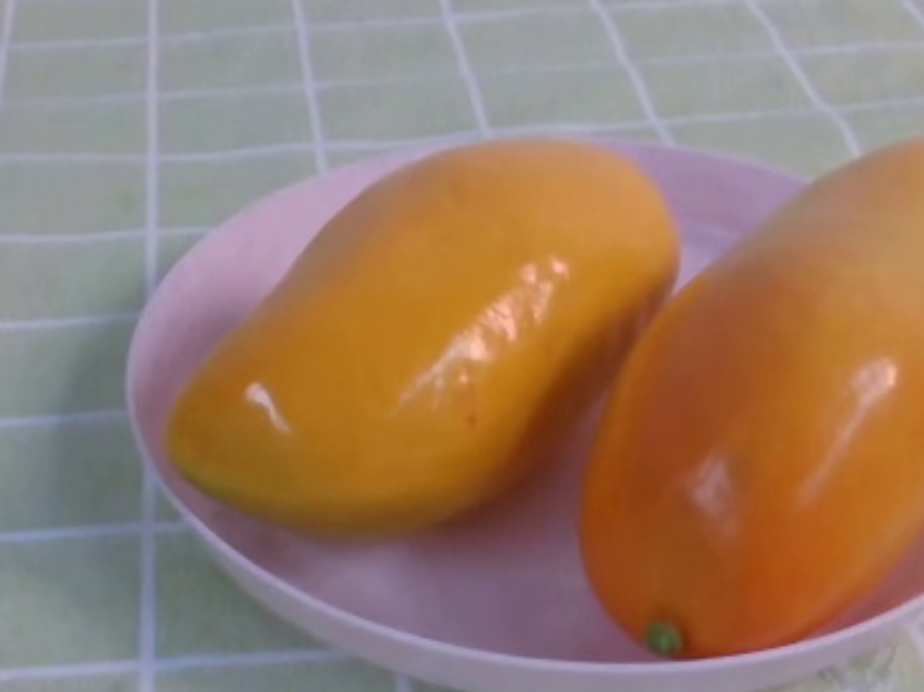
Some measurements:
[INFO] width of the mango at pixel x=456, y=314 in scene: 0.063 m
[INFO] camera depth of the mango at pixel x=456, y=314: 0.277 m
